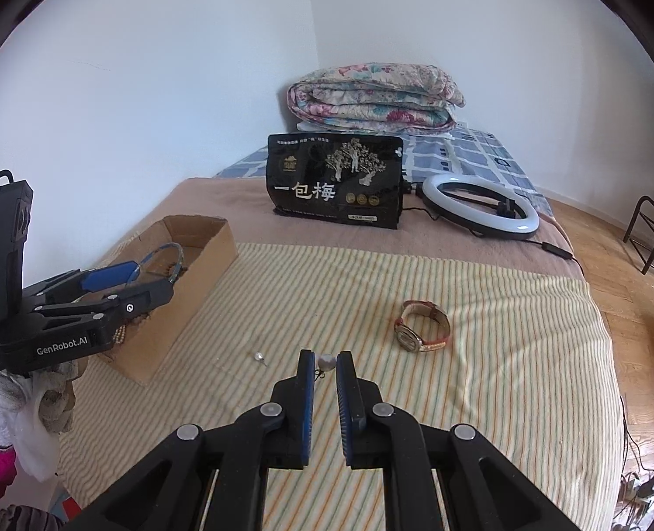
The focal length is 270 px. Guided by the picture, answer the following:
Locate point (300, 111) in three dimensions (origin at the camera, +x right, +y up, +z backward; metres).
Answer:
(-0.112, 0.692, -1.060)

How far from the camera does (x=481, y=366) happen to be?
0.230 meters

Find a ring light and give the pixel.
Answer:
[480, 206]

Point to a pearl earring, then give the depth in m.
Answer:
[327, 361], 0.119 m

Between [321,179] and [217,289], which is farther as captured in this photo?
[321,179]

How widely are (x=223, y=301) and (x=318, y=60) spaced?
5.236ft

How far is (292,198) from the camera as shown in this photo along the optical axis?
0.466m

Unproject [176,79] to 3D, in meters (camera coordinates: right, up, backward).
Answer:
(-0.429, 0.559, -0.554)

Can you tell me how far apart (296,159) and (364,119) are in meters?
0.767

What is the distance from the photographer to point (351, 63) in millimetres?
1239

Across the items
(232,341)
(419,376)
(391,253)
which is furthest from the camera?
(391,253)

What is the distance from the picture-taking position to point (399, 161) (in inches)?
14.94

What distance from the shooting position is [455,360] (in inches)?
9.42

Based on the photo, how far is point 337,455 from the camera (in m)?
0.184

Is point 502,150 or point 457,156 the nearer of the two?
point 457,156

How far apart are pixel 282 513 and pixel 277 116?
1298mm

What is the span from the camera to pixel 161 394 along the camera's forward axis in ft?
0.759

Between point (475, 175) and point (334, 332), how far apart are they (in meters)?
0.640

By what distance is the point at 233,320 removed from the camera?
307 millimetres
